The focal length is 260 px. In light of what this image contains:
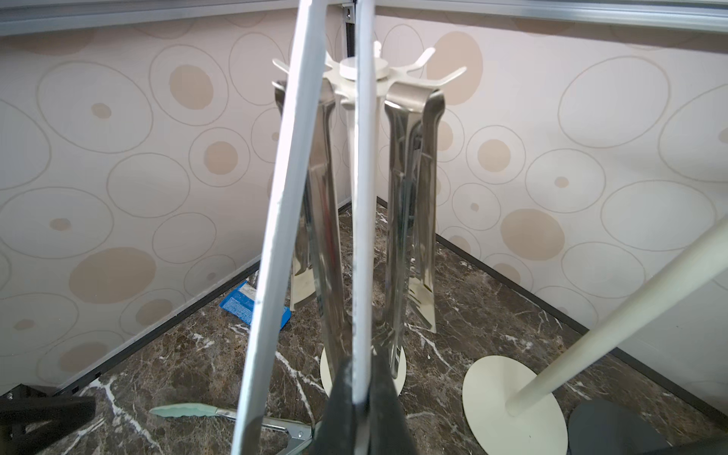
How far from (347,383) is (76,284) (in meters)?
0.537

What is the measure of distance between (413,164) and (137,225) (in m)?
0.485

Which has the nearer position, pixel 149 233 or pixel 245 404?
pixel 245 404

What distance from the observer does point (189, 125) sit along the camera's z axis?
1.323ft

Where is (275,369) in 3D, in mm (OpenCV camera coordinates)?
(-140, 218, 412)

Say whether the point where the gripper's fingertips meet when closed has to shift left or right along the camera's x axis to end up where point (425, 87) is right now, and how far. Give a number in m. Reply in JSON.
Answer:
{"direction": "right", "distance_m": 0.027}

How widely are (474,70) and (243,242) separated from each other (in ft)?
1.819

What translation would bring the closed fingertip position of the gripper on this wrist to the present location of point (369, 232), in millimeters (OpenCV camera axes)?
(1, -49, -29)

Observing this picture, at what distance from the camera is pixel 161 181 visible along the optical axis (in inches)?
16.14

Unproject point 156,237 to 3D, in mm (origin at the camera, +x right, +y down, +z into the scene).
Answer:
(-358, 20, 442)

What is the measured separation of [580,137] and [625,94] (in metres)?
0.062

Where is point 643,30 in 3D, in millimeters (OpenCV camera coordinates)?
(309, -200, 279)

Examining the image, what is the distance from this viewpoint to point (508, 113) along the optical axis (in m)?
0.414

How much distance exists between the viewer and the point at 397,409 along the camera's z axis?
69 millimetres

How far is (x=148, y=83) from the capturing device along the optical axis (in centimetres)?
34.7

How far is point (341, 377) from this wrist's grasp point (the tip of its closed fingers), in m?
0.017

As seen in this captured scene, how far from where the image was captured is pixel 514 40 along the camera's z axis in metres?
0.363

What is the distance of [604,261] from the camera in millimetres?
415

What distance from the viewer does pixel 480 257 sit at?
586 millimetres

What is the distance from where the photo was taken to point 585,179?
1.255 ft

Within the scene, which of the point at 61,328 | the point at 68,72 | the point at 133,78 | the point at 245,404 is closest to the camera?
the point at 245,404

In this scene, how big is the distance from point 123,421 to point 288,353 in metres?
0.238

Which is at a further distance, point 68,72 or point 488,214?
point 488,214

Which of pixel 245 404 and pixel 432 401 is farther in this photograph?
pixel 432 401

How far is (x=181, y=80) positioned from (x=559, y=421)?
0.710 metres

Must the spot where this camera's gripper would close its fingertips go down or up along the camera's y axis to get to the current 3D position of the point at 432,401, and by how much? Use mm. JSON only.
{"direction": "down", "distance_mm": 195}

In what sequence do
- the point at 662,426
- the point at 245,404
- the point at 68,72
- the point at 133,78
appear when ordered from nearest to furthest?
the point at 245,404
the point at 68,72
the point at 133,78
the point at 662,426
